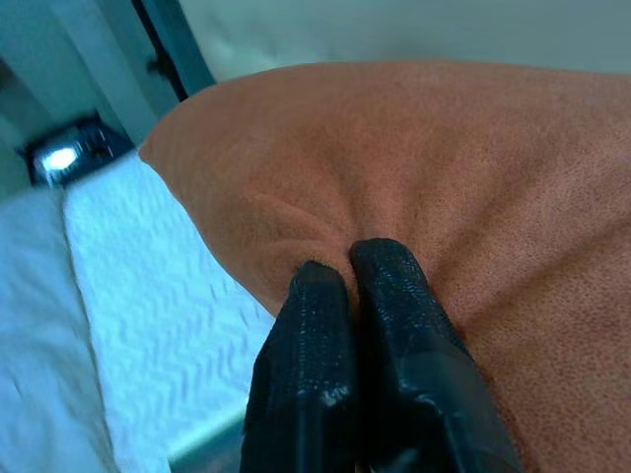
Work out how far the spot at pixel (206, 148) is from the camera's viewpoint.
1: 68.1 cm 2: 8.8 cm 3: 34.5 cm 4: 17.4 cm
=> 4: 17.4 cm
how far away is the spot at pixel (202, 432) from the camera in this shot
1: 40.9 cm 2: 26.0 cm
=> 1: 40.9 cm
Compare the spot at pixel (491, 160) with the spot at pixel (170, 347): which one is closer to the camera?
1: the spot at pixel (170, 347) 2: the spot at pixel (491, 160)
=> 2: the spot at pixel (491, 160)
How far into the scene is the spot at pixel (37, 204), counting from the camera?
1: 36.6 cm 2: 54.7 cm 3: 81.7 cm 4: 24.5 cm
=> 3: 81.7 cm
How much deeper does the spot at pixel (44, 426) sit in the image than the spot at pixel (498, 244)?
1: 33.3 cm 2: 66.6 cm
=> 1: 33.3 cm
